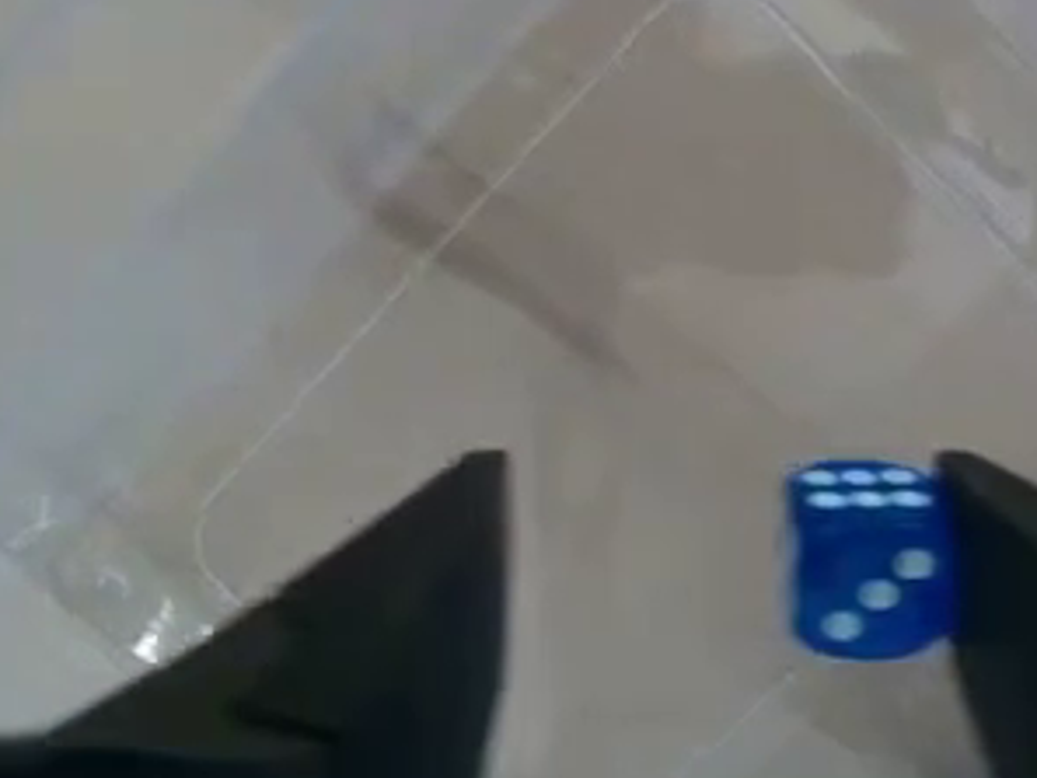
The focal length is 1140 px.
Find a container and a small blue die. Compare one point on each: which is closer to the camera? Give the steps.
Container: at (675, 88), depth: about 20.1 cm
Small blue die: at (878, 605), depth: about 9.7 cm
Compare the depths: 9.7 < 20.1
Closer: small blue die
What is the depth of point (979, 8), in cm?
19.9
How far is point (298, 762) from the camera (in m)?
0.057
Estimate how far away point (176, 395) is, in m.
0.213
